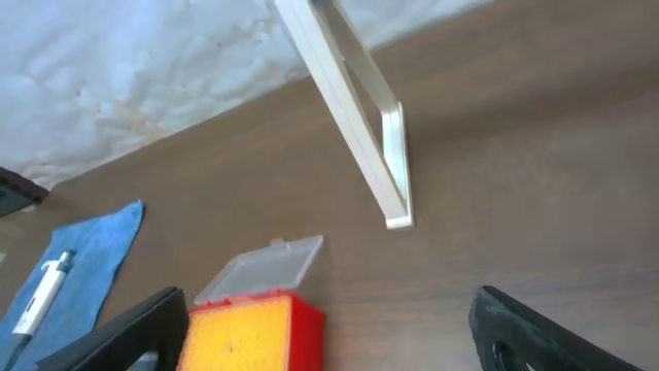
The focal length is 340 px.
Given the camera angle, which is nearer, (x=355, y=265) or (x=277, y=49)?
(x=355, y=265)

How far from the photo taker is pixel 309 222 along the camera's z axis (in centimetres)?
40.0

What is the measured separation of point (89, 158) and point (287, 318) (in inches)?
31.47

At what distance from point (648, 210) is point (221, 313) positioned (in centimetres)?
35.3

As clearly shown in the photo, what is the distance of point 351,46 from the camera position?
1.027ft

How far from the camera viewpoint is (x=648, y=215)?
0.802 feet

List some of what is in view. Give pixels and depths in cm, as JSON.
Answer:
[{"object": "far-off pipette", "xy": [42, 294], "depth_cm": 56.6}, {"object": "tip box", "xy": [257, 325], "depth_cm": 28.3}]

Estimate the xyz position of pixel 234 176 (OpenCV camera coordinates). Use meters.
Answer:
(-0.146, -0.017, 0.527)

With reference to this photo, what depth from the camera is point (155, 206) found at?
59.0 centimetres

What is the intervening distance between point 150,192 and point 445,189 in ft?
1.757

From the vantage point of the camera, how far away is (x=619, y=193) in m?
0.261

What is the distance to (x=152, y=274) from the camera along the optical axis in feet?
1.602

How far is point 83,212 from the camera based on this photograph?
722 millimetres

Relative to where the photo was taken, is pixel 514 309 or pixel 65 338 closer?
pixel 514 309

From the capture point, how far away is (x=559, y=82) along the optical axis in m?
0.341

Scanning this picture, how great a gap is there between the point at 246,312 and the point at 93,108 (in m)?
0.635

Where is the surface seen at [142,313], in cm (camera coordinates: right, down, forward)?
(-4.4, 3.0, 7.9)

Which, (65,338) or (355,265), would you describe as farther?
(65,338)
